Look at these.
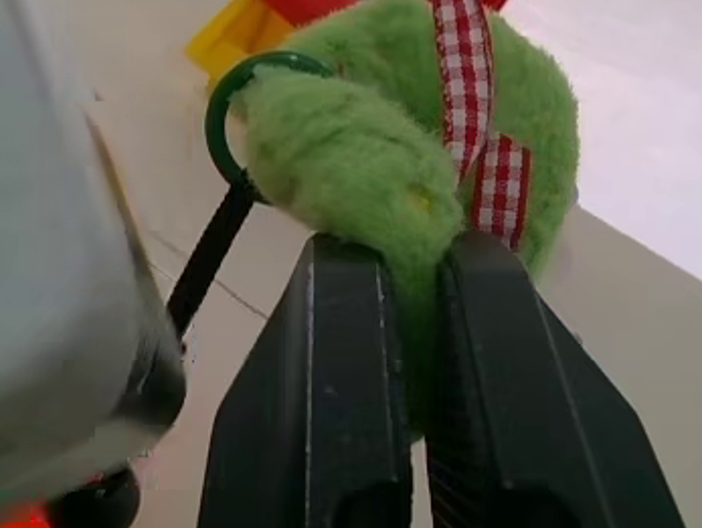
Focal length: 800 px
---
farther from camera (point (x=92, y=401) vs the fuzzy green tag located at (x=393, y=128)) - the fuzzy green tag located at (x=393, y=128)
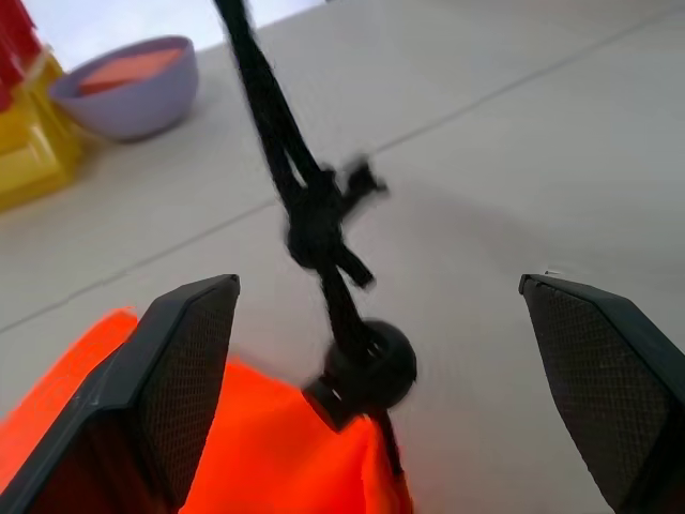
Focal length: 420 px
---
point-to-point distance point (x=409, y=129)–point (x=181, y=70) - 210 millimeters
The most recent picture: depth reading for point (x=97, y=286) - 248 millimeters
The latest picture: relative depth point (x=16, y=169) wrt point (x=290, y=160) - 234 millimeters
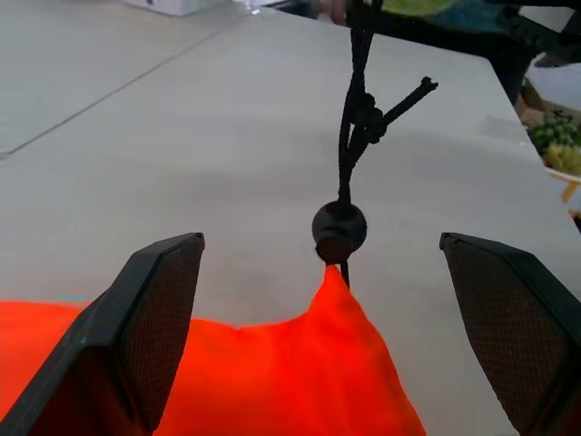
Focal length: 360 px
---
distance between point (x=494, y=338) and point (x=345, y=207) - 60 millimeters
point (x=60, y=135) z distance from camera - 254 millimeters
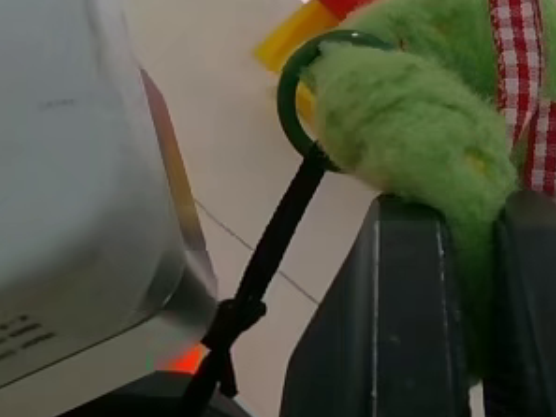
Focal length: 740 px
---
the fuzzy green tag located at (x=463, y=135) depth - 82 millimeters
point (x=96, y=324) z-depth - 79 millimeters
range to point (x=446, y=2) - 113 millimeters
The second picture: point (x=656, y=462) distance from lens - 60 millimeters
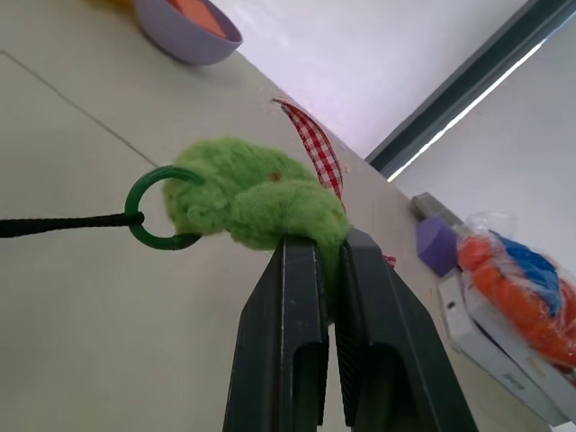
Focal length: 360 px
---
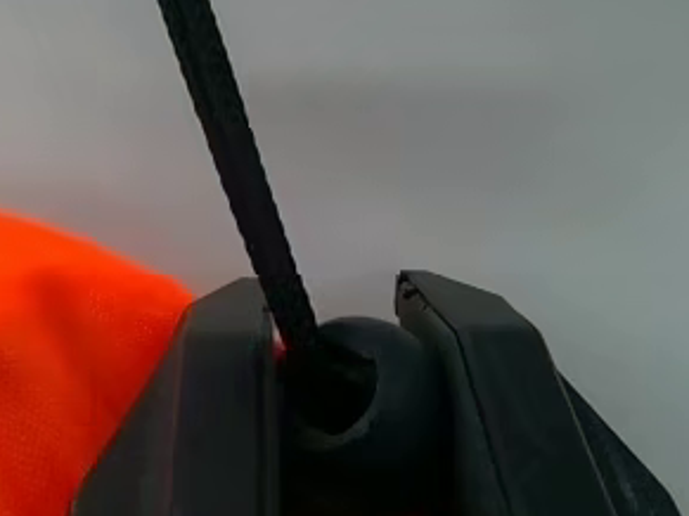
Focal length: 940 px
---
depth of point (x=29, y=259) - 88 millimeters
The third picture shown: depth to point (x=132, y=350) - 60 millimeters
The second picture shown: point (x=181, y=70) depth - 368 millimeters
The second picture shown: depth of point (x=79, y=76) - 404 millimeters
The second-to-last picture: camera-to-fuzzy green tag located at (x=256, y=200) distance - 93 millimeters
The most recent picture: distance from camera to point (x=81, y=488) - 65 millimeters
